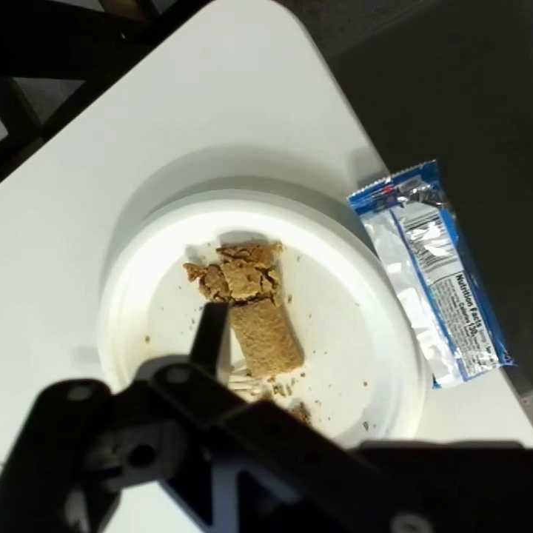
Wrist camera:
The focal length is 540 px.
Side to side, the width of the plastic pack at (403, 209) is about 4 centimetres.
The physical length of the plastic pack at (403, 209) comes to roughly 12 centimetres.
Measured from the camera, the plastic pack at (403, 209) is 26 centimetres away.
